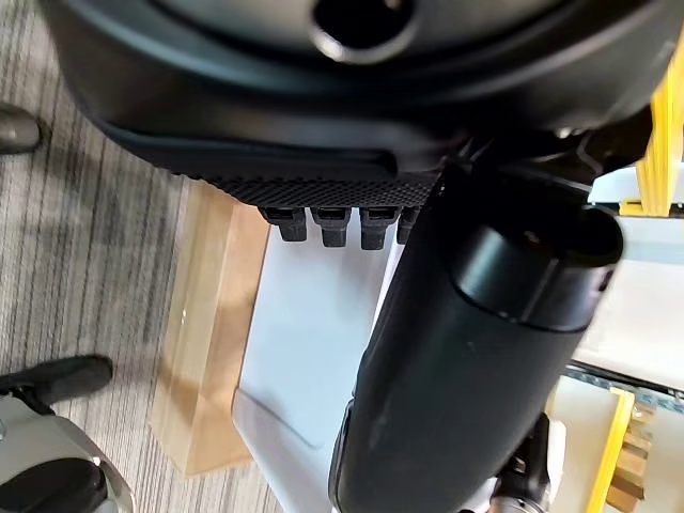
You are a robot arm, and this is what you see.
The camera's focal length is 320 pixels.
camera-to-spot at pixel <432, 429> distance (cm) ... 6.6
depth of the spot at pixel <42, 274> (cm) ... 47.0
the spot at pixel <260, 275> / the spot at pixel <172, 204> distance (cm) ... 21.6
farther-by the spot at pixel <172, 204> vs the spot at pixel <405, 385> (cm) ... 49.6
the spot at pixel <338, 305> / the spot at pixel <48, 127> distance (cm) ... 47.9
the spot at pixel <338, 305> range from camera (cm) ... 35.2
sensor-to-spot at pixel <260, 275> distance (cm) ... 50.2
